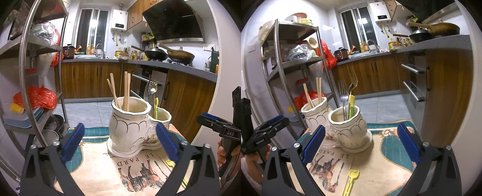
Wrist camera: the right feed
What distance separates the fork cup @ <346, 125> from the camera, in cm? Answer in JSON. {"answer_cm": 19.1}
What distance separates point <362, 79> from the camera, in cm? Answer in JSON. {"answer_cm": 163.5}
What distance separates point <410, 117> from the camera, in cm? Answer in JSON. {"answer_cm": 100.8}
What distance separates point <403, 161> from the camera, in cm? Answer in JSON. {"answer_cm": 17.0}
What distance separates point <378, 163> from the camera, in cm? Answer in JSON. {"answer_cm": 18.9}
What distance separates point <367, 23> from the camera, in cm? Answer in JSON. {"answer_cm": 167.5}
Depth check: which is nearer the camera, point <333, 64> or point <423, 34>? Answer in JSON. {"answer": "point <423, 34>"}
